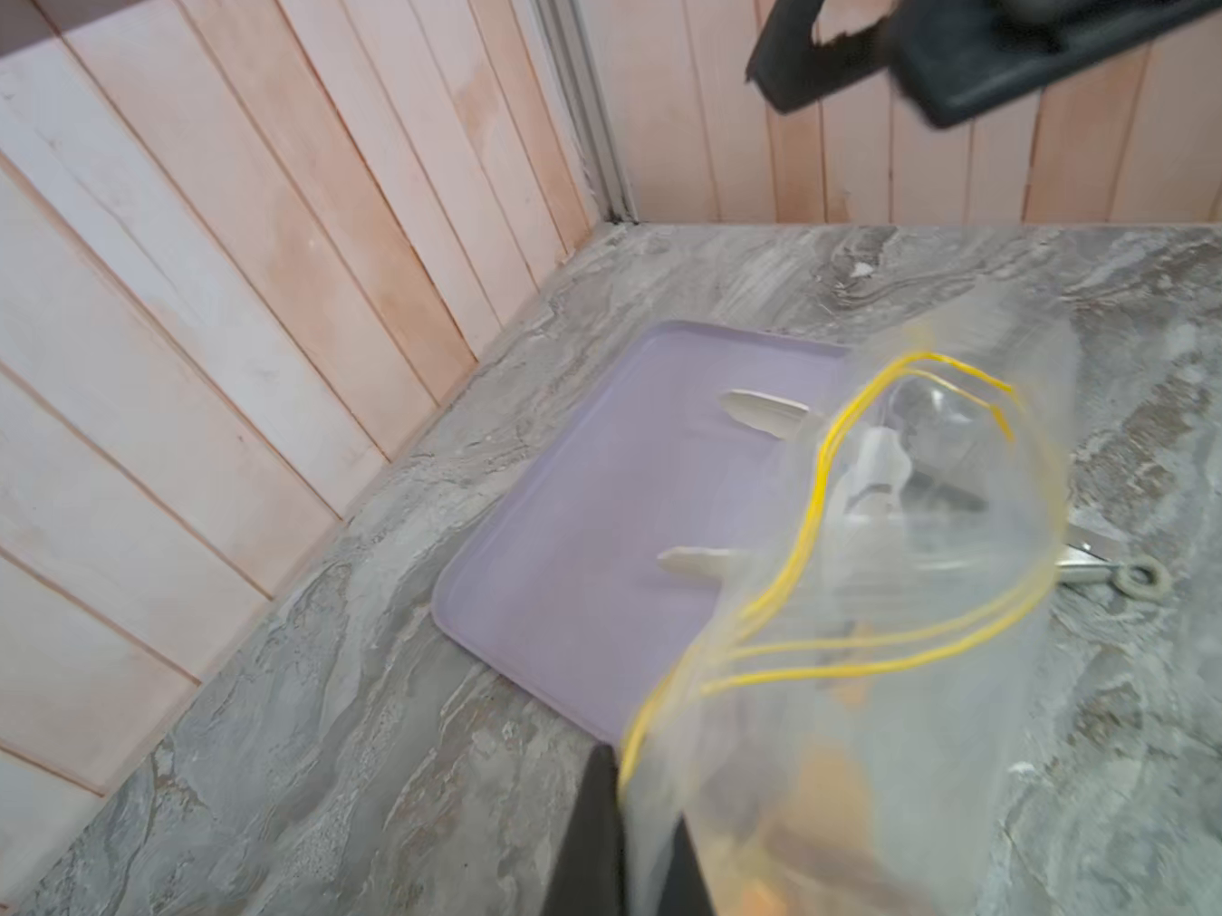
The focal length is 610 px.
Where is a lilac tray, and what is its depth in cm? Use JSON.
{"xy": [560, 600], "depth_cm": 38.2}
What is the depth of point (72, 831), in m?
0.376
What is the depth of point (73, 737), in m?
0.371
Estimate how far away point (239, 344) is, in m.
0.429
